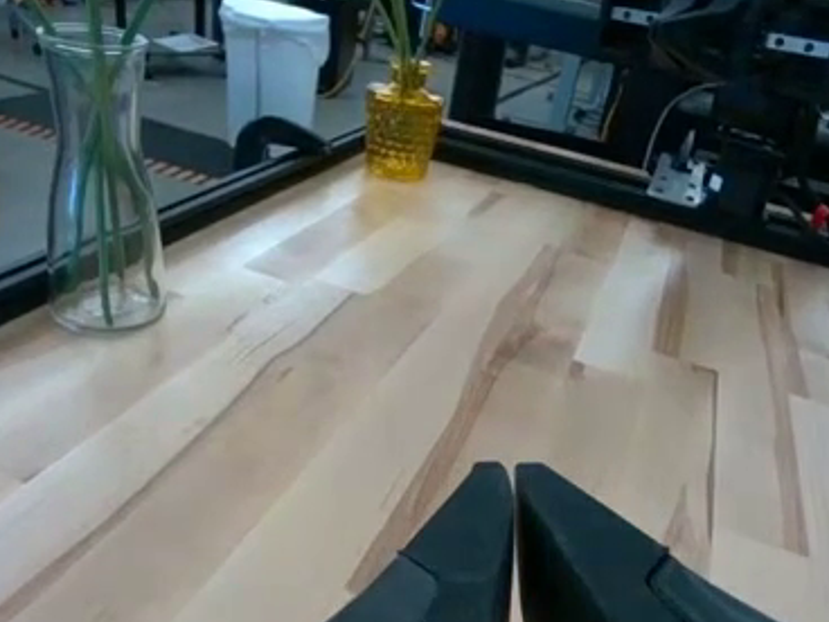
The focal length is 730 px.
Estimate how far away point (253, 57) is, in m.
3.141
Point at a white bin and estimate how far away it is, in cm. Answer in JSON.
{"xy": [278, 41], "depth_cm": 306.7}
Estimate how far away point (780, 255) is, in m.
0.678
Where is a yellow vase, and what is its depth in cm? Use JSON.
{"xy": [404, 107], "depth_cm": 65.1}
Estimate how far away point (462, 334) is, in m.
0.444
